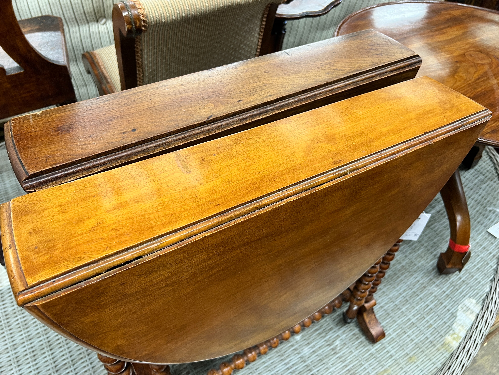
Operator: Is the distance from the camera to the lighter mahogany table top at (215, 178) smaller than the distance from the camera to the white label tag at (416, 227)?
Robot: yes
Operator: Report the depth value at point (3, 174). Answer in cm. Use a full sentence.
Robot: Along the camera's viewing axis, point (3, 174) is 146.1 cm out.
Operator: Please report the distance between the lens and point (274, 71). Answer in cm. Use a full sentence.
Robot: Point (274, 71) lies at roughly 90.8 cm from the camera.
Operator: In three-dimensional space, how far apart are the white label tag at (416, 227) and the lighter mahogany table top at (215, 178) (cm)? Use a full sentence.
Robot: The actual distance between the white label tag at (416, 227) and the lighter mahogany table top at (215, 178) is close to 71.0 cm.
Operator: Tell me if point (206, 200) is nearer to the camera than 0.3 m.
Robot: no
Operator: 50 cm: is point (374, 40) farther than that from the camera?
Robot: yes
